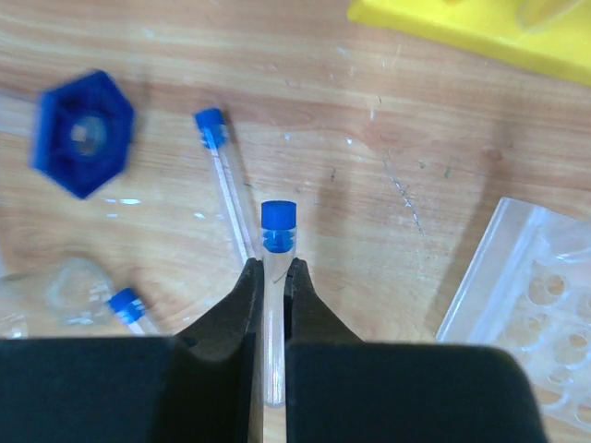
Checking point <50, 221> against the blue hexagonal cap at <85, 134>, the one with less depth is the blue hexagonal cap at <85, 134>.
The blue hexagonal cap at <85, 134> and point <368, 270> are 14.3 centimetres apart.
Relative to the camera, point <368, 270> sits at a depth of 19.3 centimetres.
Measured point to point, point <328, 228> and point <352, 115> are 5.4 centimetres apart.
